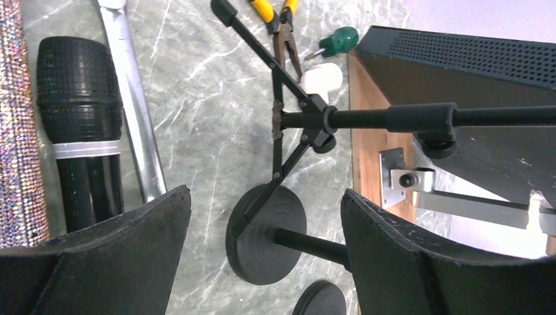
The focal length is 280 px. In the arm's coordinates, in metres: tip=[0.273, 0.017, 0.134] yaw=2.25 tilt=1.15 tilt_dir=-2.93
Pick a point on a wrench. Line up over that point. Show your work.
Wrench: at (155, 185)
Spot straight below the gripper: (165, 185)
Gap right in the picture ≈ -0.009 m
Gap up in the picture ≈ 0.001 m
Picture right, in the arm's axes = (cos(yaw), sin(yaw)) = (cos(2.25), sin(2.25)) = (-0.628, 0.778)
Picture up, in the arm's axes = (-sin(yaw), cos(yaw)) = (-0.778, -0.628)
Move = gap right * picture right + gap up * picture up = -0.009 * (-0.628, 0.778) + 0.001 * (-0.778, -0.628) = (0.005, -0.008) m
New position = tip + move = (0.273, 0.017) + (0.005, -0.008) = (0.278, 0.009) m
Length of the move = sqrt(0.005^2 + (-0.008)^2) = 0.009 m
Lined up already (within 0.02 m)? 0.009 < 0.02, so yes
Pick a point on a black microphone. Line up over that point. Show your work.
Black microphone: at (78, 95)
Spot straight below the gripper: (165, 185)
Gap right in the picture ≈ -0.072 m
Gap up in the picture ≈ 0.054 m
Picture right, in the arm's axes = (cos(yaw), sin(yaw)) = (cos(2.25), sin(2.25)) = (-0.628, 0.778)
Picture up, in the arm's axes = (-sin(yaw), cos(yaw)) = (-0.778, -0.628)
Move = gap right * picture right + gap up * picture up = -0.072 * (-0.628, 0.778) + 0.054 * (-0.778, -0.628) = (0.003, -0.090) m
New position = tip + move = (0.273, 0.017) + (0.003, -0.090) = (0.276, -0.073) m
Length of the move = sqrt(0.003^2 + (-0.090)^2) = 0.090 m
Lined up already (within 0.02 m)? 0.090 >= 0.02, so no
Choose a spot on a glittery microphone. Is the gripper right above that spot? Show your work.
Glittery microphone: at (23, 221)
Spot straight below the gripper: (165, 185)
Gap right in the picture ≈ -0.092 m
Gap up in the picture ≈ -0.017 m
Picture right, in the arm's axes = (cos(yaw), sin(yaw)) = (cos(2.25), sin(2.25)) = (-0.628, 0.778)
Picture up, in the arm's axes = (-sin(yaw), cos(yaw)) = (-0.778, -0.628)
Move = gap right * picture right + gap up * picture up = -0.092 * (-0.628, 0.778) + (-0.017) * (-0.778, -0.628) = (0.071, -0.061) m
New position = tip + move = (0.273, 0.017) + (0.071, -0.061) = (0.344, -0.044) m
Length of the move = sqrt(0.071^2 + (-0.061)^2) = 0.094 m
Lined up (within 0.02 m)? 0.094 >= 0.02, so no
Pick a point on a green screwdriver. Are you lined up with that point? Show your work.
Green screwdriver: at (340, 42)
Spot straight below the gripper: (165, 185)
Gap right in the picture ≈ 0.216 m
Gap up in the picture ≈ 0.189 m
Picture right, in the arm's axes = (cos(yaw), sin(yaw)) = (cos(2.25), sin(2.25)) = (-0.628, 0.778)
Picture up, in the arm's axes = (-sin(yaw), cos(yaw)) = (-0.778, -0.628)
Move = gap right * picture right + gap up * picture up = 0.216 * (-0.628, 0.778) + 0.189 * (-0.778, -0.628) = (-0.283, 0.049) m
New position = tip + move = (0.273, 0.017) + (-0.283, 0.049) = (-0.010, 0.066) m
Length of the move = sqrt((-0.283)^2 + 0.049^2) = 0.287 m
Lined up (within 0.02 m)? 0.287 >= 0.02, so no
